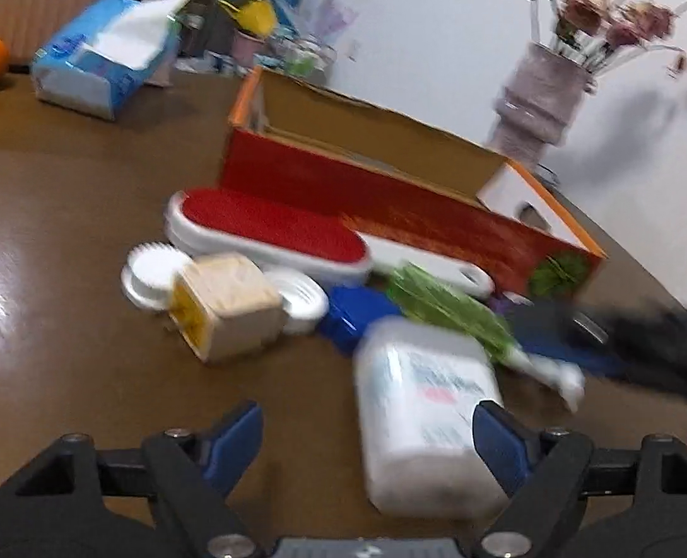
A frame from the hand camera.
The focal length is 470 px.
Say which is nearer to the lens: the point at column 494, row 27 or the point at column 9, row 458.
That would be the point at column 9, row 458.
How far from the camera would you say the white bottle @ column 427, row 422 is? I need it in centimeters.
About 17 centimeters.
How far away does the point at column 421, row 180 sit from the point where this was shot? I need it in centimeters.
Approximately 55 centimeters.
